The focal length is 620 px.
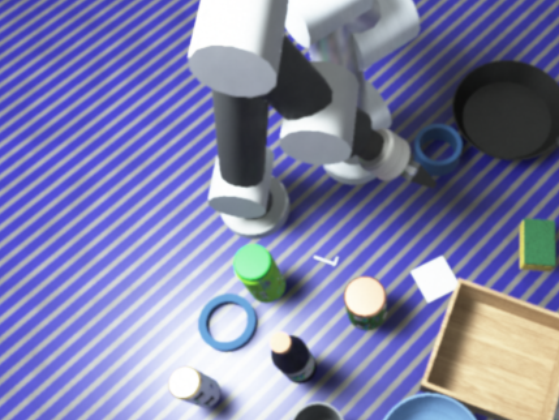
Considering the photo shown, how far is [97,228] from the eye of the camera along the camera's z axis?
1.32m

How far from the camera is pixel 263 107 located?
0.88m

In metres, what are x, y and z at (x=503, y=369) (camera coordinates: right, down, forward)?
(0.403, 0.288, 1.067)

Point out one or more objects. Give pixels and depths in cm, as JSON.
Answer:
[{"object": "jar", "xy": [259, 273], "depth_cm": 106.1}, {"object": "can", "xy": [365, 303], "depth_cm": 105.1}]

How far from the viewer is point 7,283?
1.30 metres

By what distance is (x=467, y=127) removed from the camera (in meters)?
1.27

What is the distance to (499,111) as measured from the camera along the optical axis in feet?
4.17

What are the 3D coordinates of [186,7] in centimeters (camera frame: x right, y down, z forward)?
(-20.8, -47.1, 151.3)

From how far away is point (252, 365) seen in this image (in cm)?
115.3

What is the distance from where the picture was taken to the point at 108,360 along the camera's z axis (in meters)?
1.20

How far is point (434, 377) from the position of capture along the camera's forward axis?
3.555ft
